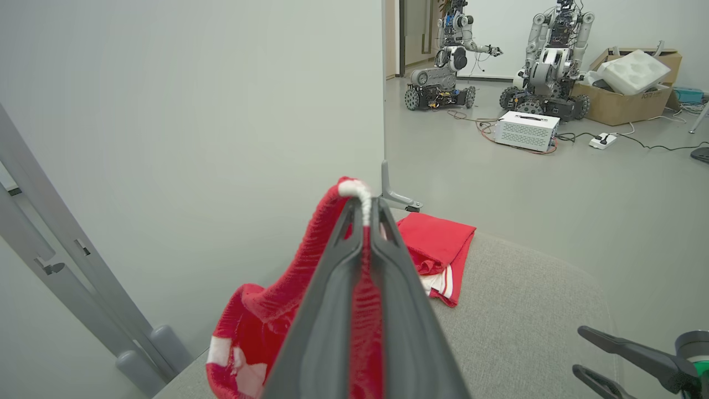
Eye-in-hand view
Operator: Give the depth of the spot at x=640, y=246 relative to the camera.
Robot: 103.0 centimetres
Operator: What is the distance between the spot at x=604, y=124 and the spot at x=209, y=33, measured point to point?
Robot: 269.7 centimetres
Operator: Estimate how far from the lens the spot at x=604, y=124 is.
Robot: 202.5 centimetres
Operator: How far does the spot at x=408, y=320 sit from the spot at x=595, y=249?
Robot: 138.0 centimetres
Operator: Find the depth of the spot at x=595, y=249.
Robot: 104.1 centimetres
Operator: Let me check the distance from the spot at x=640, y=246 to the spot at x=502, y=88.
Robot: 244.6 centimetres
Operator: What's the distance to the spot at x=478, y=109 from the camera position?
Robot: 250.4 centimetres
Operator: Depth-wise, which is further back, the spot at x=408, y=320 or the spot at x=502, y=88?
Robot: the spot at x=502, y=88
